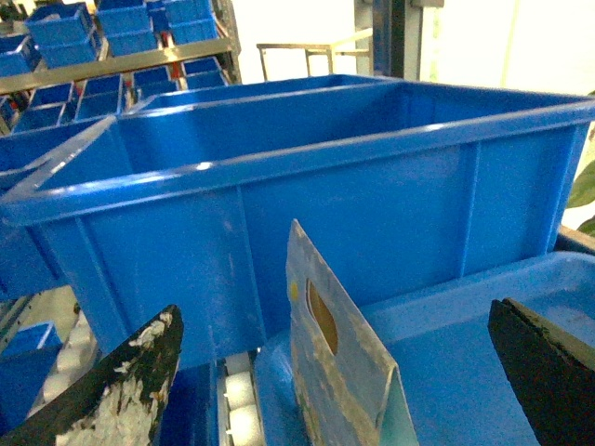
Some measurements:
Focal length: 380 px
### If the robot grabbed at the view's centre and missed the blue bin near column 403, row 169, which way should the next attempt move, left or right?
Right

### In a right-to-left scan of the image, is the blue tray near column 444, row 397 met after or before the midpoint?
Before

